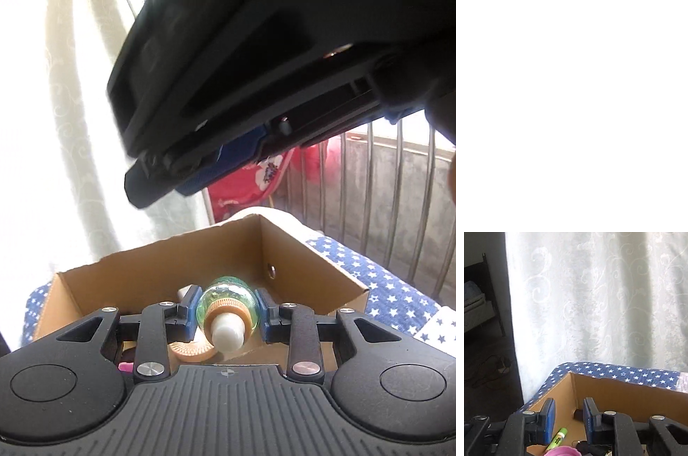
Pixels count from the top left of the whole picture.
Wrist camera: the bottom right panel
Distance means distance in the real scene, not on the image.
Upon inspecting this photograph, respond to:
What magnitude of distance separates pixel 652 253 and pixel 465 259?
221.6 cm

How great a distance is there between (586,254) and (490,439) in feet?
1.990

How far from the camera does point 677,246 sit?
87.3 centimetres

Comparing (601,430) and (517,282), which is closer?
(601,430)

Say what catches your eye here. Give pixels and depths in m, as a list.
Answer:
- green marker (560, 437): 0.396 m
- pink lid (561, 453): 0.357 m
- box (645, 400): 0.363 m
- white curtain (615, 282): 0.891 m

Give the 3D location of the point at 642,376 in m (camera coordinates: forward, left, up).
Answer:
(0.563, -0.178, -0.086)

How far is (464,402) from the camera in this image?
136.6 cm

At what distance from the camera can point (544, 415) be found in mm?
102

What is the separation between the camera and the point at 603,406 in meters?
0.422

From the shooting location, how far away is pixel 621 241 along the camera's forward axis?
0.831m

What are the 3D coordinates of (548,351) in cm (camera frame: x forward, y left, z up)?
(62.0, 7.7, -2.2)

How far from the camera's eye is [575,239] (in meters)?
0.572

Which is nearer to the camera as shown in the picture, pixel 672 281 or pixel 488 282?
pixel 672 281

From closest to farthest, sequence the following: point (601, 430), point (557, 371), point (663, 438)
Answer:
1. point (663, 438)
2. point (601, 430)
3. point (557, 371)

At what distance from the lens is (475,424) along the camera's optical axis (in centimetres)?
7.9

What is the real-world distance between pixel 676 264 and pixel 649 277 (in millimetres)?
185

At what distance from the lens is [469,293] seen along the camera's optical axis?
209.4cm

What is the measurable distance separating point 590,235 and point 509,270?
0.301 m
